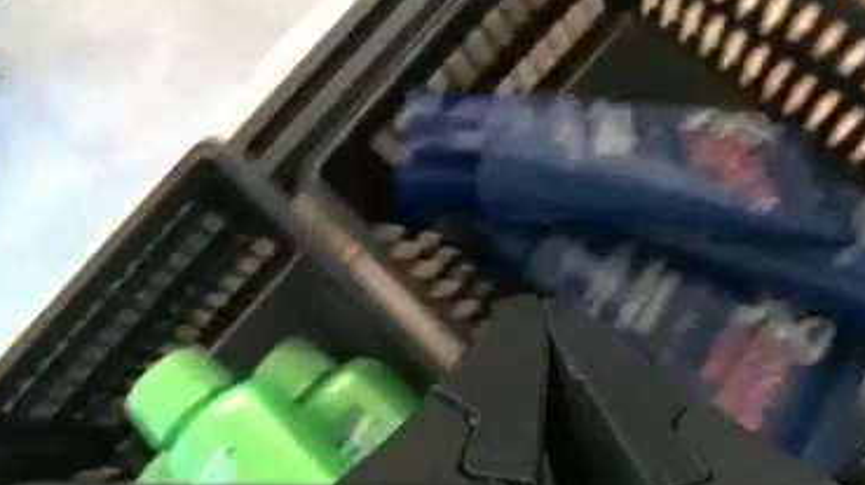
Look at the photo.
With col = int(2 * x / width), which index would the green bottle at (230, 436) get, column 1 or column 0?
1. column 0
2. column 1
1. column 0
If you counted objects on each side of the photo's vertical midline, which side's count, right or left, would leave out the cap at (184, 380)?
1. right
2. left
1. right
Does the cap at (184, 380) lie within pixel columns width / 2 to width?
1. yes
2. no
2. no
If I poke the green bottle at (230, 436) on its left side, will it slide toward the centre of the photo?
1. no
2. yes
2. yes
